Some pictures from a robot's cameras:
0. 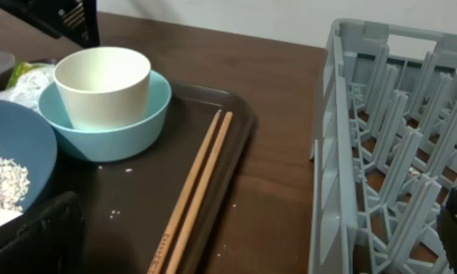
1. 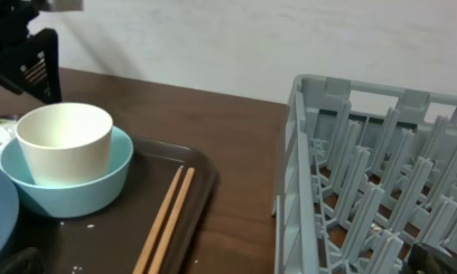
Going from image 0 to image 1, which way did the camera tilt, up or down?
up
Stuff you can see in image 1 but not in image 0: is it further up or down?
up
